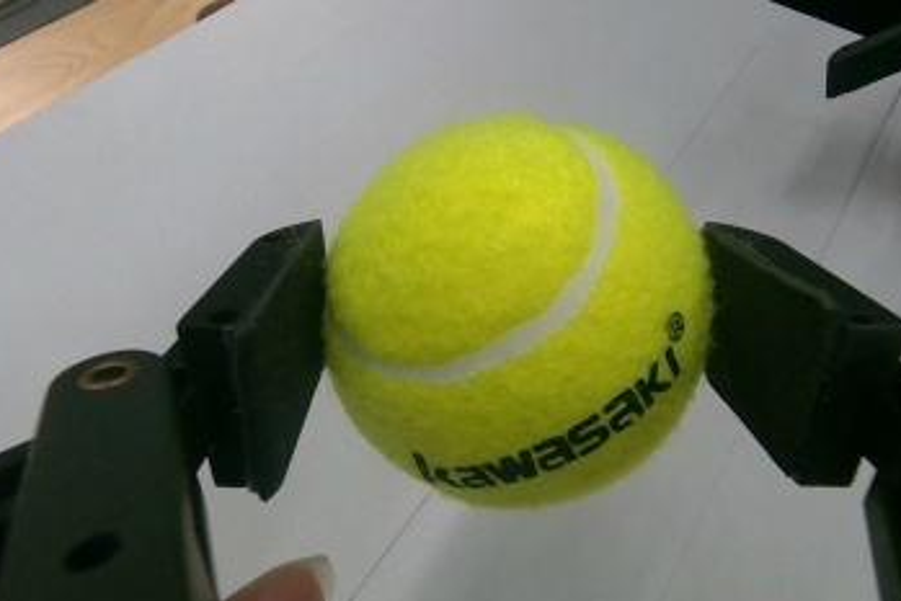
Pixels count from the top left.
How about the tennis ball, does it exceed 0.04 metres across?
(a) Yes (b) No
-> a
Estimate how far from the lens the tennis ball is.
(a) 0.02 metres (b) 0.06 metres (c) 0.04 metres
-> b
